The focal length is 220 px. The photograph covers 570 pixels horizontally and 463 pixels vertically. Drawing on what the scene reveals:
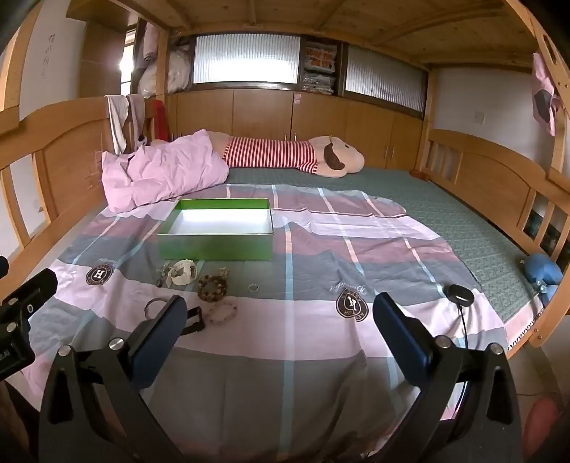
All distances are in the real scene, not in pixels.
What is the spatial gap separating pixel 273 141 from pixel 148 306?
111.8 centimetres

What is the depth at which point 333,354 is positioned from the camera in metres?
0.319

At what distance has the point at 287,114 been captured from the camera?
129.9cm

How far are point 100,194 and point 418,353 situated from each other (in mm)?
995

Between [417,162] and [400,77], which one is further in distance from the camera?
[417,162]

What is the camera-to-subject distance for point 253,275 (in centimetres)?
47.4

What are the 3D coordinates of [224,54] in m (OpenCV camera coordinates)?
(-0.390, -1.167, 1.082)

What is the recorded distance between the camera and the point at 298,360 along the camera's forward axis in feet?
1.009

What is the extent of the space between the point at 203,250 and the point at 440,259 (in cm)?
67.0

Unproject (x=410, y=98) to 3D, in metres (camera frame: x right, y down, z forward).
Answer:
(0.980, -1.028, 1.294)

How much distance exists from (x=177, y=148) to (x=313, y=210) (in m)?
0.640

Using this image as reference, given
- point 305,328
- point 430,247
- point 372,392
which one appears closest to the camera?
point 372,392

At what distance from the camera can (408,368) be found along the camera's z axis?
0.066 meters

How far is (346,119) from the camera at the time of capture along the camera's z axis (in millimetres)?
1341

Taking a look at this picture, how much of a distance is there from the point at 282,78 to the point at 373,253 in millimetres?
1282

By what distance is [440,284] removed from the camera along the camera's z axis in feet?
1.517

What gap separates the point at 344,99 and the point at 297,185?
2.643 ft

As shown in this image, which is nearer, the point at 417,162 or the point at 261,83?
the point at 261,83

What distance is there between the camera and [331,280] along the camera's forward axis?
47.8 centimetres

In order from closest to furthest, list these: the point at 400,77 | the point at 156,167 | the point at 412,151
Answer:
the point at 156,167 → the point at 400,77 → the point at 412,151

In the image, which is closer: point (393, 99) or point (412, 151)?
point (393, 99)

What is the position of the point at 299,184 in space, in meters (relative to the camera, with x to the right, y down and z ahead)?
(0.067, -0.216, 1.014)

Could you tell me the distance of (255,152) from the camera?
1.176m
